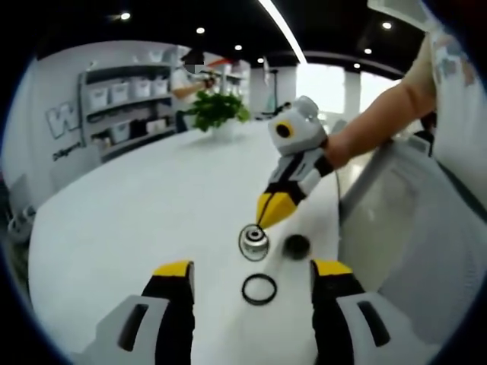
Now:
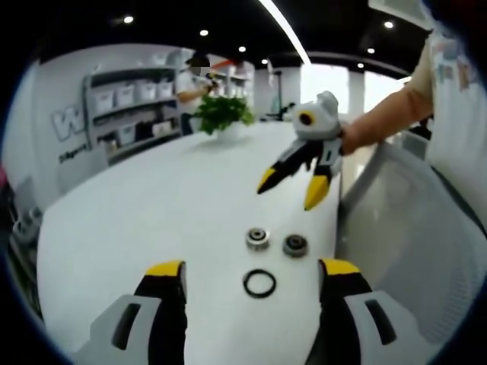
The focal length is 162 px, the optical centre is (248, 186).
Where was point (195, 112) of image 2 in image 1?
[190, 109]
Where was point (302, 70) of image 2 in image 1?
[298, 69]
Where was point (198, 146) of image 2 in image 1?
[193, 143]
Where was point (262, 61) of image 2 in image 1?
[258, 60]
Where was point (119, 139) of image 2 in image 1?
[113, 137]
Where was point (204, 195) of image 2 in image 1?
[198, 194]
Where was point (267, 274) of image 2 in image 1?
[268, 278]
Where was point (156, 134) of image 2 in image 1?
[150, 132]
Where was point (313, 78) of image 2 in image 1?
[309, 78]
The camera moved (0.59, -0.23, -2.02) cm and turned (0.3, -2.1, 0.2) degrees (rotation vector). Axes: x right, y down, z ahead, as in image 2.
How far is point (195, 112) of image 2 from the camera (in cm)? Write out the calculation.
In image 1: (190, 109)
Lens distortion: too large to triangulate
Estimated depth ≈ 83.0 cm
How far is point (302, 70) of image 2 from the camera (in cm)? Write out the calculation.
In image 1: (298, 69)
Lens distortion: too large to triangulate
Estimated depth ≈ 384.5 cm
